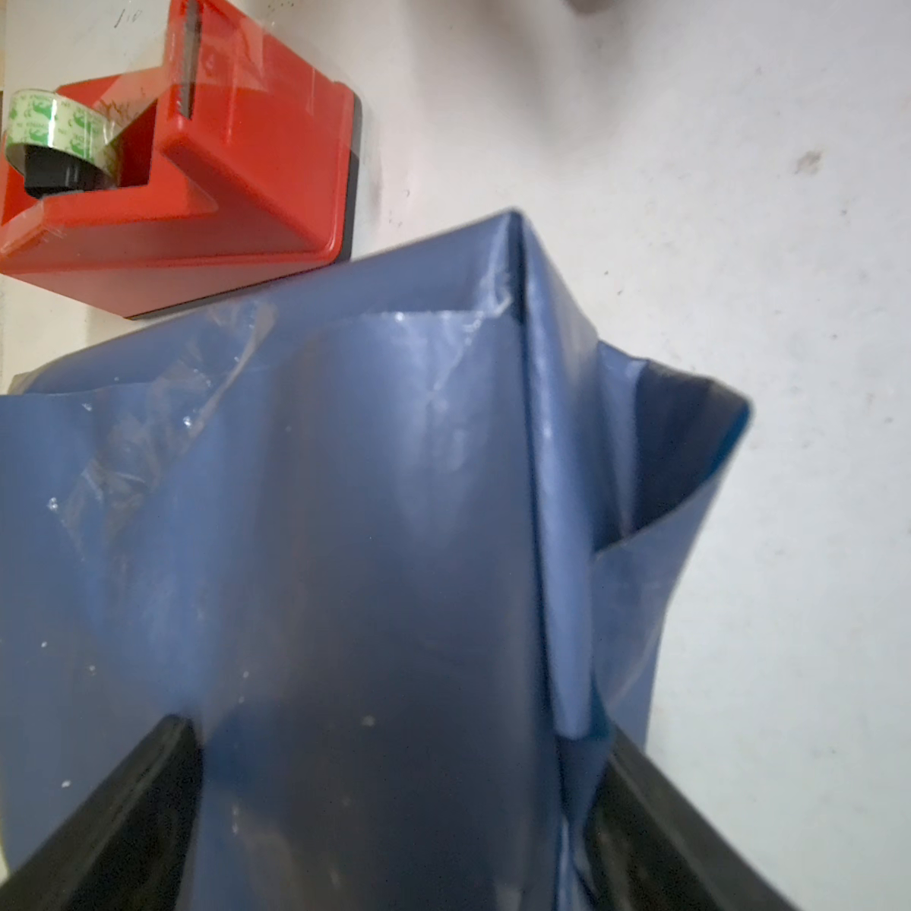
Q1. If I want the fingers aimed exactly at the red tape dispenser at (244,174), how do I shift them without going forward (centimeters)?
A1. Left 4.3 cm; up 8.9 cm.

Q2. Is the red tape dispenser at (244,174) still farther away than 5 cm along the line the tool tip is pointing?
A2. Yes.

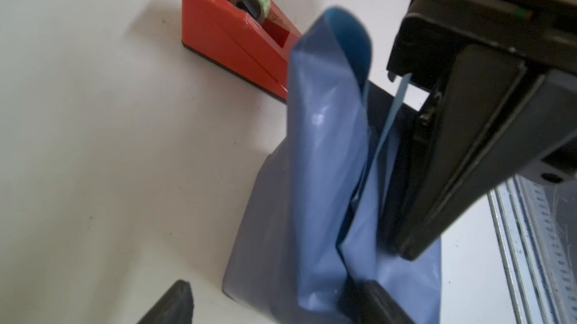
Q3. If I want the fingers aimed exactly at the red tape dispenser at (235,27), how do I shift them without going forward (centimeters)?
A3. Left 3.9 cm; up 8.6 cm.

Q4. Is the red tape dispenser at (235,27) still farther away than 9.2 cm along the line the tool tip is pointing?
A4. Yes.

